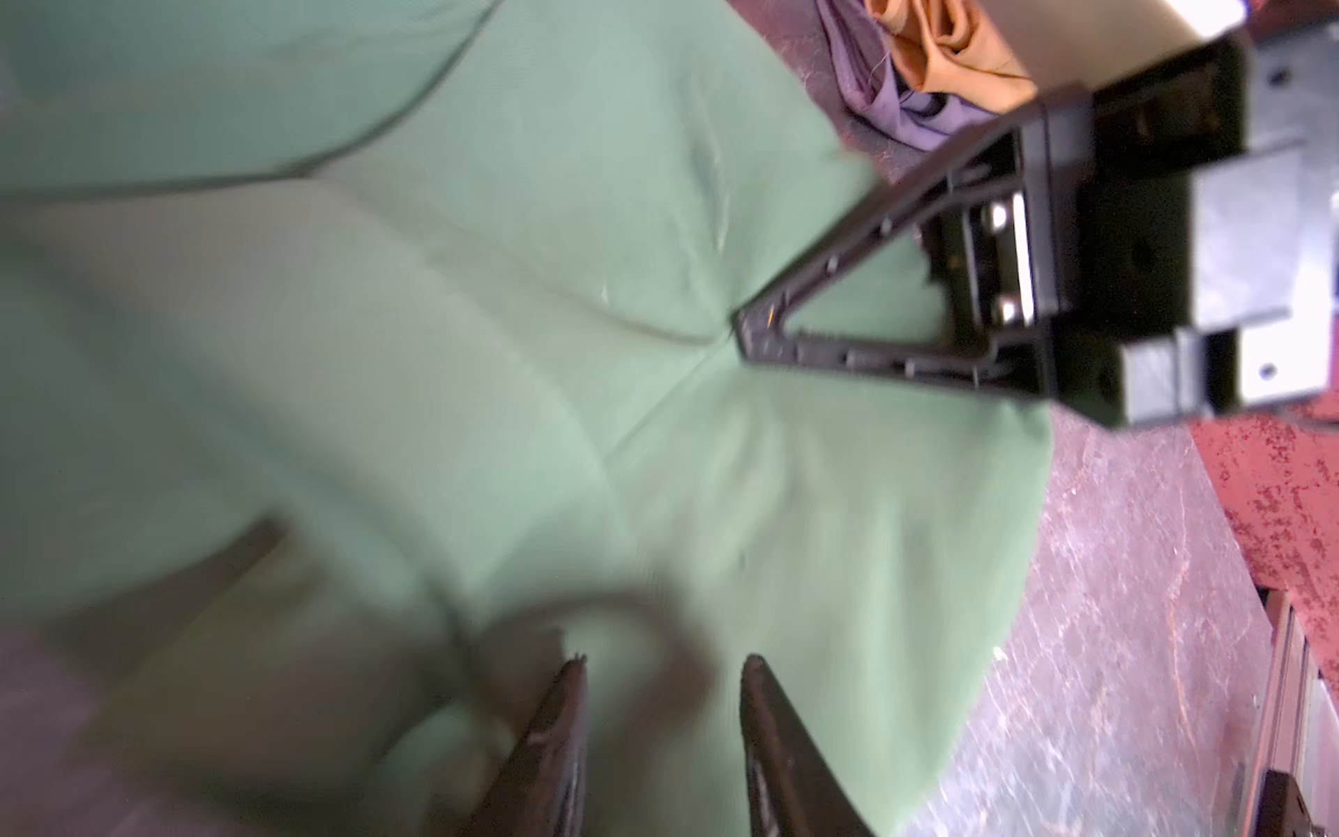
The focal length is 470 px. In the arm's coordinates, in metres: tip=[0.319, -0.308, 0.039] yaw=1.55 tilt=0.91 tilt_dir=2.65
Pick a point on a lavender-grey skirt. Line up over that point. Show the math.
Lavender-grey skirt: at (876, 86)
Spot straight below the gripper: (646, 674)
Error right in the image ≈ 0.127 m
Error up in the image ≈ 0.239 m
Image right, in the arm's axes = (cos(yaw), sin(yaw)) = (cos(1.55), sin(1.55)) = (0.021, 1.000)
Image up, in the arm's axes = (-sin(yaw), cos(yaw)) = (-1.000, 0.021)
Move = error right × image right + error up × image up = 0.127 × (0.021, 1.000) + 0.239 × (-1.000, 0.021) = (-0.236, 0.132) m
Target = tip + move = (0.319, -0.308) + (-0.236, 0.132) = (0.083, -0.176) m
Distance to move = √((-0.236)² + 0.132²) = 0.270 m
Lined up before the move (within 0.02 m)? 0.270 ≥ 0.02, so no
